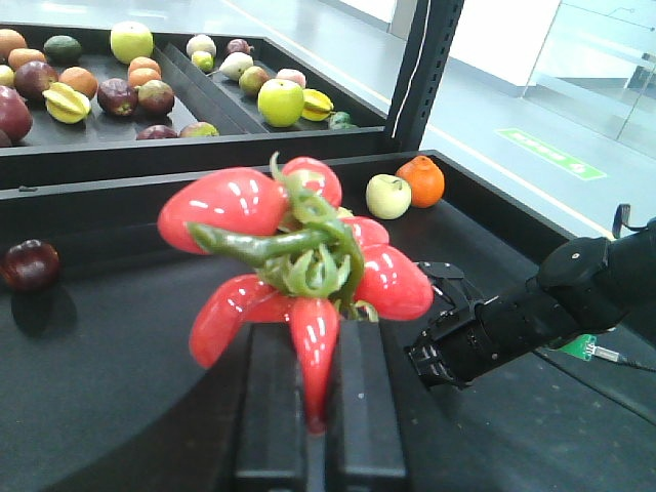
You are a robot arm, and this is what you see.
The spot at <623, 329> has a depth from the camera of 0.757 m.
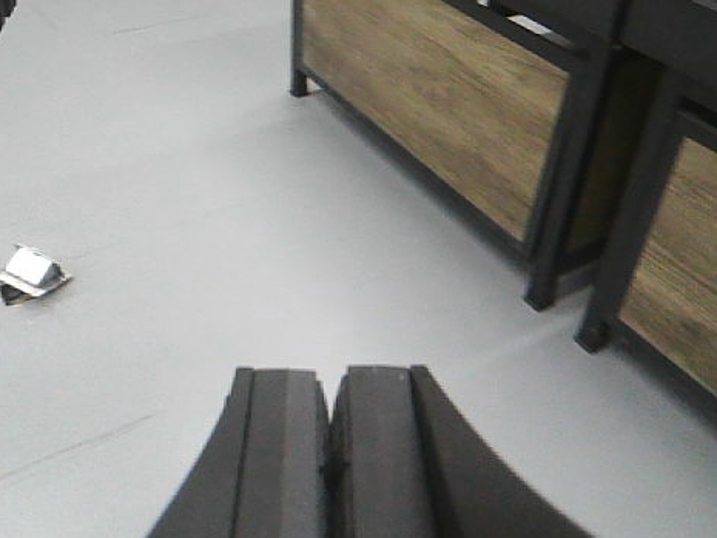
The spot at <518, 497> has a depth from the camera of 0.090 m.
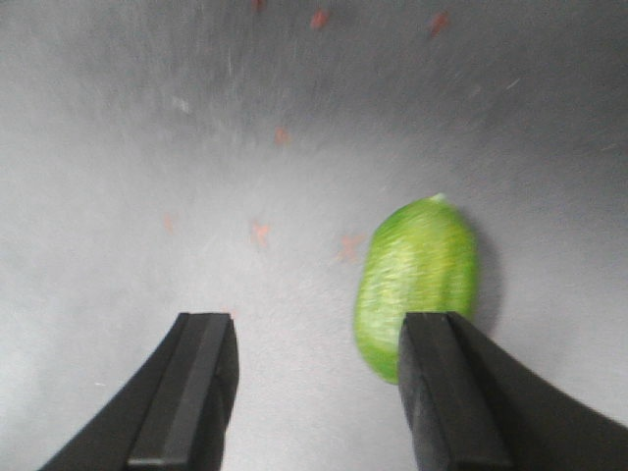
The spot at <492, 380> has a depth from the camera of 0.082 m.
